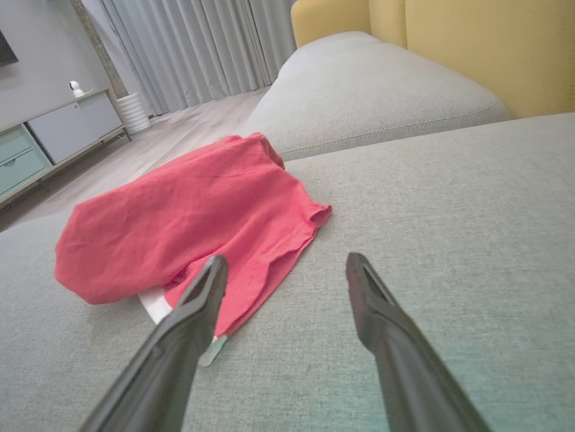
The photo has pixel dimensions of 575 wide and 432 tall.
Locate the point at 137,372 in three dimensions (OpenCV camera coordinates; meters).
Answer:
(-0.033, 0.035, 0.062)

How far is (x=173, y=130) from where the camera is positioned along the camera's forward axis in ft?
9.164

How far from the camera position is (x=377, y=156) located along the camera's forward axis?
1.108 ft

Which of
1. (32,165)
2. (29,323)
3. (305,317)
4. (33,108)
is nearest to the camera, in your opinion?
(305,317)

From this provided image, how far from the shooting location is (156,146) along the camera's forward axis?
8.054 ft

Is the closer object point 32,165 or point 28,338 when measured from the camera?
point 28,338

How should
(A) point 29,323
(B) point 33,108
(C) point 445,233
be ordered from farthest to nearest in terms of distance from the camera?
(B) point 33,108, (A) point 29,323, (C) point 445,233

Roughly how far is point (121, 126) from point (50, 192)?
3.229 feet

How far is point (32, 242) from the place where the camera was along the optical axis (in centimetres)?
39.4

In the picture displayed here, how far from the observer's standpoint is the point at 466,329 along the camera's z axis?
14.4 centimetres

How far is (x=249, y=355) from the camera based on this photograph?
6.36 inches

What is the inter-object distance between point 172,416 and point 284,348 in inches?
4.15

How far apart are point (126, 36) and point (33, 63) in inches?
54.86

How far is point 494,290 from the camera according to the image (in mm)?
159

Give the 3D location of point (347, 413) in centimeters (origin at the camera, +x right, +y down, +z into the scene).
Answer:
(2.8, 9.0, 12.8)

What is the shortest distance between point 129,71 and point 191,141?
1.993m

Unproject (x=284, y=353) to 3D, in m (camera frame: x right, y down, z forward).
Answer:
(-0.002, 0.076, 0.157)

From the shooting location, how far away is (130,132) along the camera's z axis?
10.275ft

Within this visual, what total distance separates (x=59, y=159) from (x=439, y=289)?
2.671 meters

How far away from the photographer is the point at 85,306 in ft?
0.763

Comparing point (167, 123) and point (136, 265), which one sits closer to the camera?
point (136, 265)

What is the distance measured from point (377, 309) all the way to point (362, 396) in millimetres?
80
